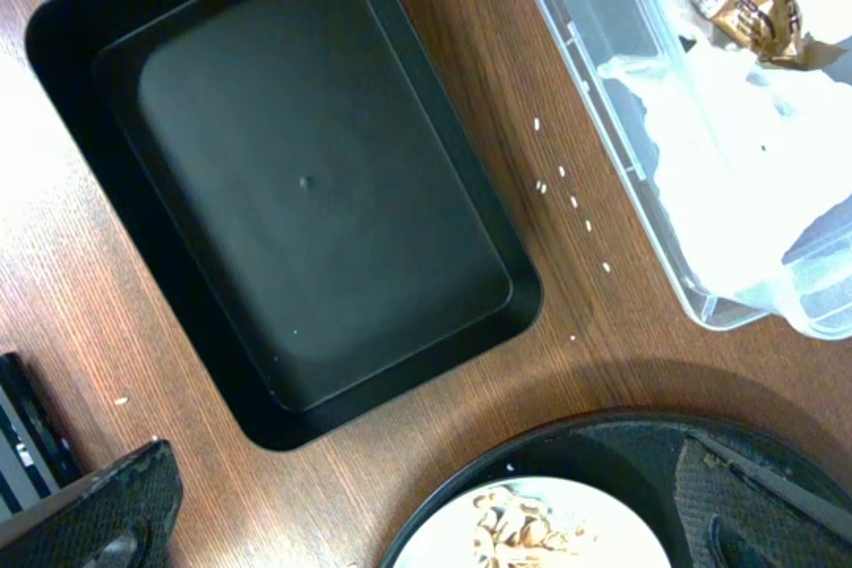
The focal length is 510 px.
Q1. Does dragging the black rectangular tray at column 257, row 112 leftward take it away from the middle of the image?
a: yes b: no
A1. a

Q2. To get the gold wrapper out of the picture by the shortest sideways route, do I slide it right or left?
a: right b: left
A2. a

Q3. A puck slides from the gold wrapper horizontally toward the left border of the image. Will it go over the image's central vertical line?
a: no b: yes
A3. b

